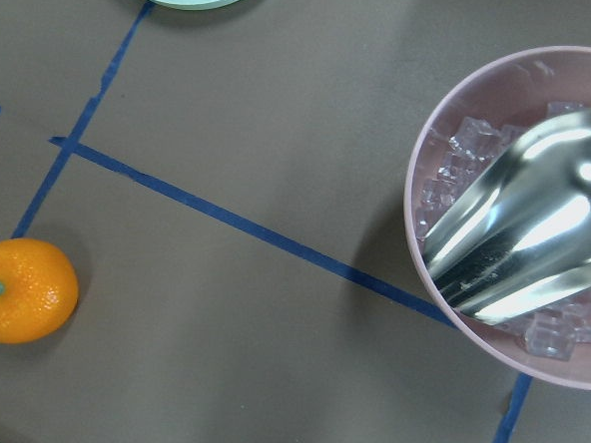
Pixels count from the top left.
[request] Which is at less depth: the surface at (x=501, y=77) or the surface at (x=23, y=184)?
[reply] The surface at (x=501, y=77).
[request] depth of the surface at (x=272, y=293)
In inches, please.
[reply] 14.1 inches.
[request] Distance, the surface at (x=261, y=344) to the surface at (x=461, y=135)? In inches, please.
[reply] 8.4 inches.
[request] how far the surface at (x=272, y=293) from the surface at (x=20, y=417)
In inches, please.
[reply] 8.4 inches.
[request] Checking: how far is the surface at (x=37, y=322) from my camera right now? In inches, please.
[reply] 12.5 inches.
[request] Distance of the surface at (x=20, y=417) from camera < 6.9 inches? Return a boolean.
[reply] False
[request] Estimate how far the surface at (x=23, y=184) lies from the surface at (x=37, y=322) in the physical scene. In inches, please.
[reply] 5.1 inches.
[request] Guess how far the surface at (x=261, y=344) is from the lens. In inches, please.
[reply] 13.9 inches.
